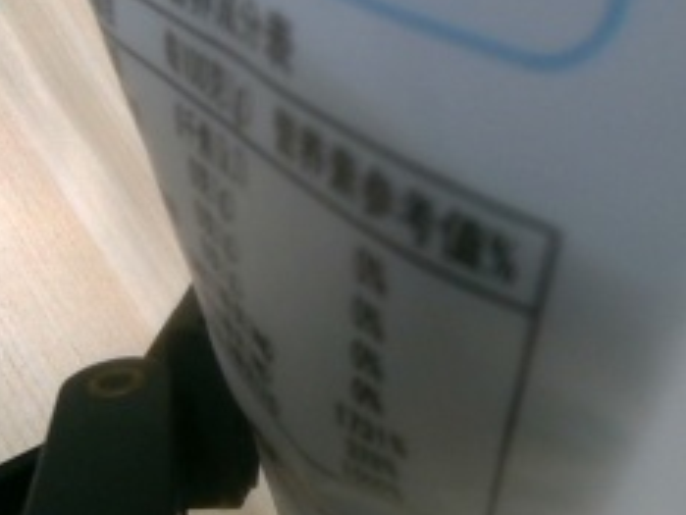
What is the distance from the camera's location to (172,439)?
7.2 cm

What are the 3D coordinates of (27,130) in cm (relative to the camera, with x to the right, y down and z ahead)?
(-8.8, -3.6, 18.1)

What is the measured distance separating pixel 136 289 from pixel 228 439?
4.20 inches

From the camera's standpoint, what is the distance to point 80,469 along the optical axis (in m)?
0.065

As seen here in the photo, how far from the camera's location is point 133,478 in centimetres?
6.5

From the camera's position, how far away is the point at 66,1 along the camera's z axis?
0.218 metres

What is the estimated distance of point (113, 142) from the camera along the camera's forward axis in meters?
0.197

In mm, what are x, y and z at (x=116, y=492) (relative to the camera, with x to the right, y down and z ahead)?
(-21, 22, 63)

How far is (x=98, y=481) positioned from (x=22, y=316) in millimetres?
104

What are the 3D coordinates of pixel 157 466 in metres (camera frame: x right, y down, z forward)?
(-0.019, 0.021, 0.066)

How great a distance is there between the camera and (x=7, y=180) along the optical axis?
0.556 ft

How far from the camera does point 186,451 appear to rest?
0.258 feet

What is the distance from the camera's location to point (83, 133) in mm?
192

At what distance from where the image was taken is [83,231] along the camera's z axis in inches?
6.90
